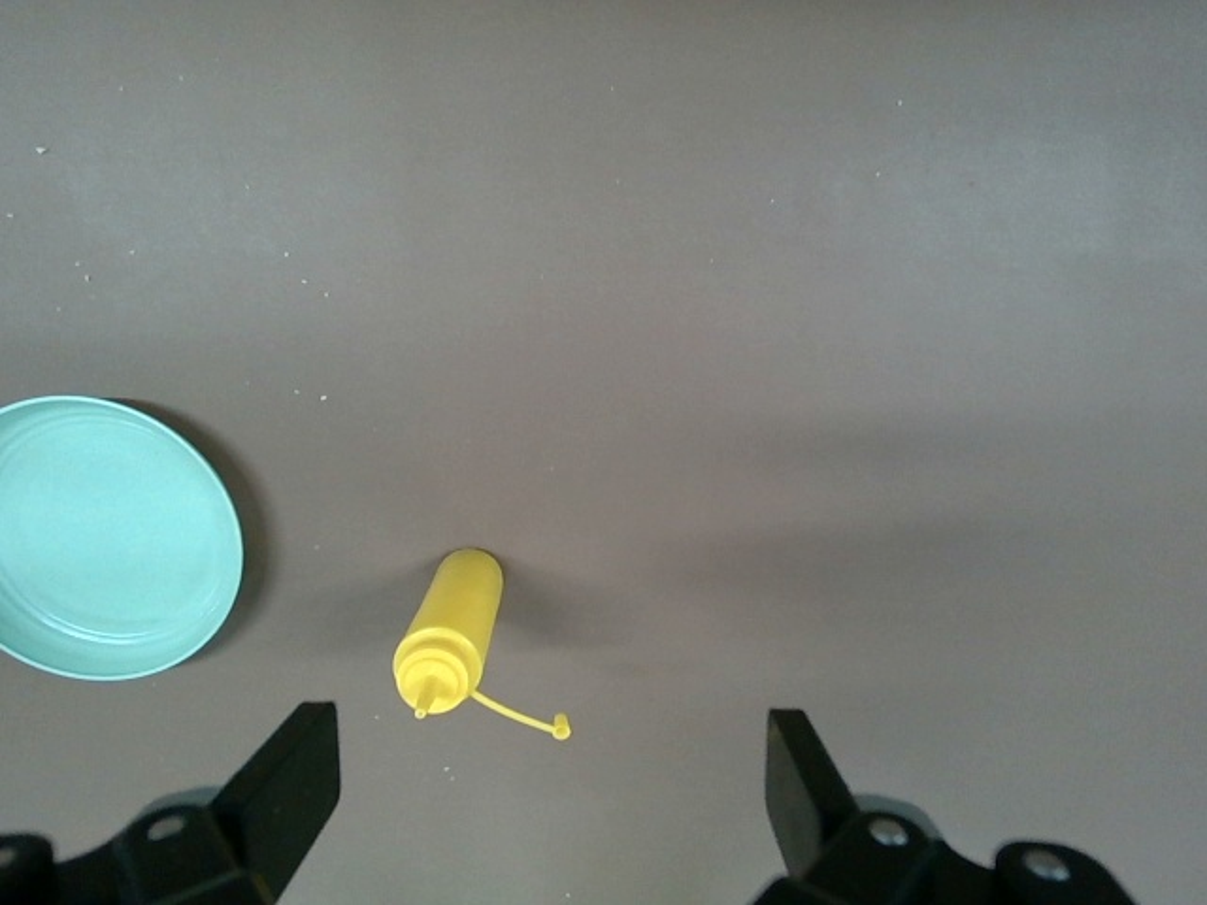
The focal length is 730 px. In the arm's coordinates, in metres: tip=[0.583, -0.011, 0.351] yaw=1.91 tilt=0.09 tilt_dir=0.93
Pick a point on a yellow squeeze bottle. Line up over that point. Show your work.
Yellow squeeze bottle: pixel (446, 641)
Where the gripper would land: (563, 447)
Gap right in the picture ~ -0.064 m
Gap up in the picture ~ -0.080 m
Picture right, in the arm's axes = (cos(yaw), sin(yaw)) = (cos(1.91), sin(1.91)) = (-0.333, 0.943)
Picture up, in the arm's axes = (-sin(yaw), cos(yaw)) = (-0.943, -0.333)
Move = gap right * picture right + gap up * picture up = -0.064 * (-0.333, 0.943) + (-0.080) * (-0.943, -0.333) = (0.097, -0.034) m
New position = tip + move = (0.583, -0.011) + (0.097, -0.034) = (0.680, -0.045) m
Distance to move = sqrt(0.097**2 + (-0.034)**2) = 0.103 m
Lined up before the move (within 0.02 m)? 0.103 >= 0.02, so no
